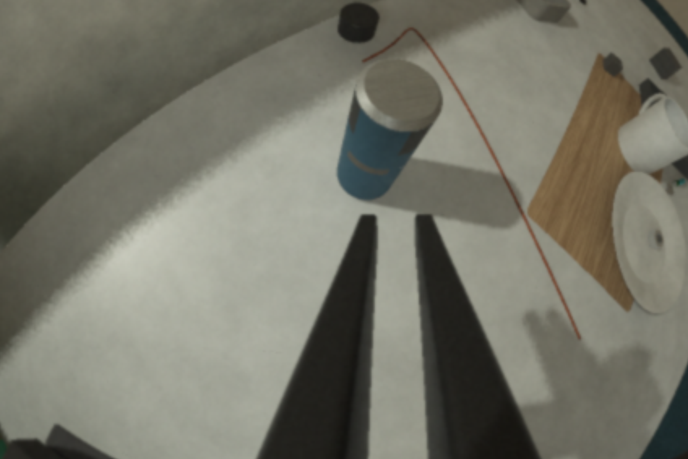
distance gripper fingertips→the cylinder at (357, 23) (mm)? 300 mm
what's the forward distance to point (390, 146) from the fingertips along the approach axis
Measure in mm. 92 mm
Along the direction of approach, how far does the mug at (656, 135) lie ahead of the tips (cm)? 25.9 cm
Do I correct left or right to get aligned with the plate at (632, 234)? right
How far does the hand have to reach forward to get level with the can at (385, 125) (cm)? 7.8 cm
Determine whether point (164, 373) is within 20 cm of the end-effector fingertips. no
